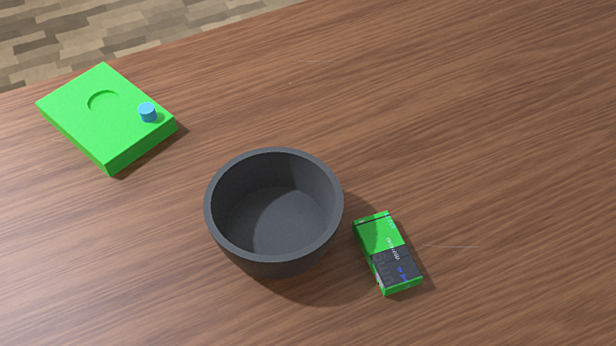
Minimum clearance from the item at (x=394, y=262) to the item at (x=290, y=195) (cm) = 1.1
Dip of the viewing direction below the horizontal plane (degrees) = 52
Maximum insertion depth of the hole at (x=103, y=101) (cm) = 0.3
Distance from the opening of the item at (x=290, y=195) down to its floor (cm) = 3.2
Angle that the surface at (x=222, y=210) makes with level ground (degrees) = 77
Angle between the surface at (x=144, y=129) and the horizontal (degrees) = 1
